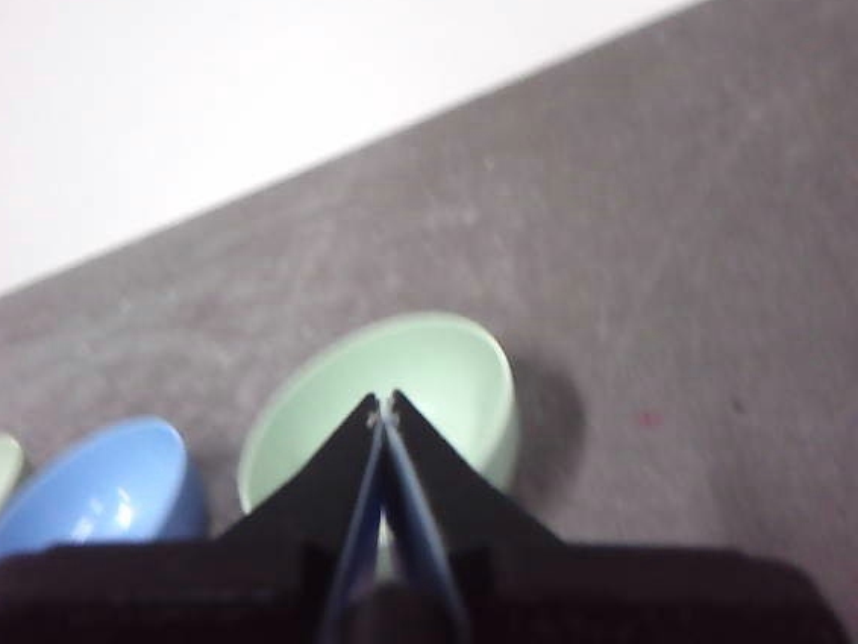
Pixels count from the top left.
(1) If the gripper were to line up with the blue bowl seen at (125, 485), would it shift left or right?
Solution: Left!
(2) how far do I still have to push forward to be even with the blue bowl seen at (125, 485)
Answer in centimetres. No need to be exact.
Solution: 23cm or so.
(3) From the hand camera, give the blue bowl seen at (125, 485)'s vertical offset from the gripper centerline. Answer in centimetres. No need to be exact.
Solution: Around 20cm down, I think.
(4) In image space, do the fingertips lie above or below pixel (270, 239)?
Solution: In the picture, the fingertips are below pixel (270, 239).
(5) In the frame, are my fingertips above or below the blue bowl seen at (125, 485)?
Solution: The fingertips appear above the blue bowl seen at (125, 485) in the frame.
